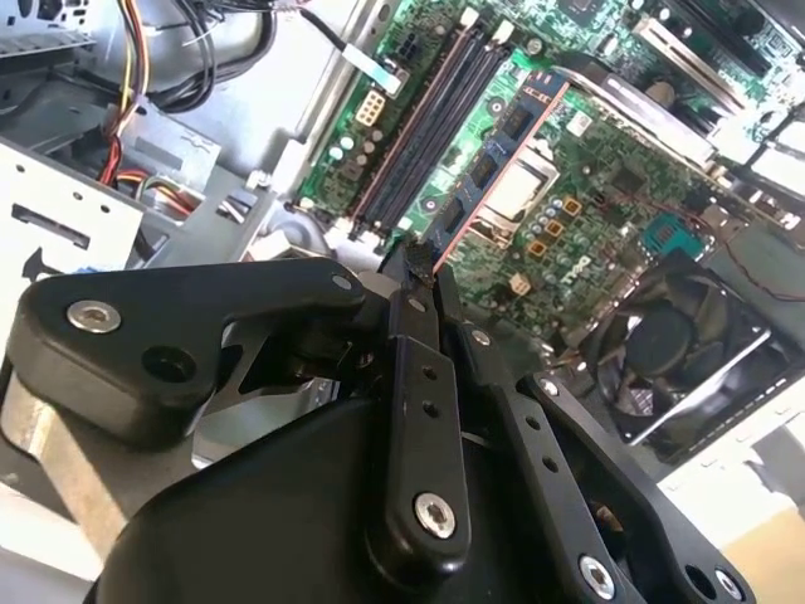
Compared to 16 cm, is the cooling fan wider?
[A] Yes
[B] No
Answer: [B] No
Camera-to-cooling fan range?
[A] 48.4 cm
[B] 27.6 cm
[C] 84.8 cm
Answer: [B] 27.6 cm
